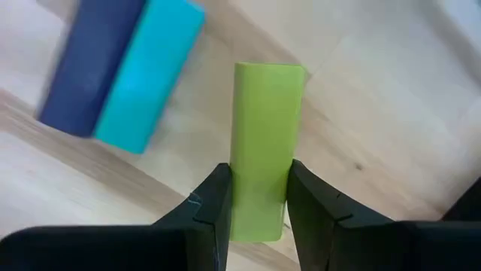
The yellow-green block at column 269, row 83 is approximately 2.4 centimetres in width.
Tip to tip, the yellow-green block at column 269, row 83 measures about 7.1 centimetres.
The distance between the lens and the yellow-green block at column 269, row 83 is 8.6 centimetres.
